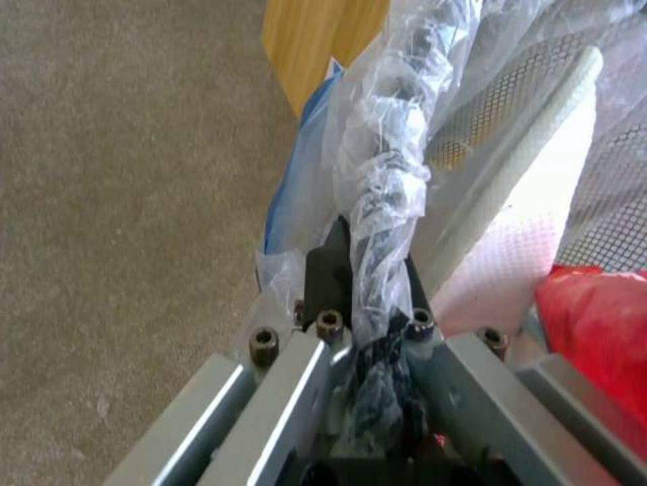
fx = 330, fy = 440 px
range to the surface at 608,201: 203mm
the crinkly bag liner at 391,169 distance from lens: 112mm
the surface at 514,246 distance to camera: 168mm
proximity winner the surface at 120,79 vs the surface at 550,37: the surface at 550,37
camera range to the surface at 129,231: 456mm
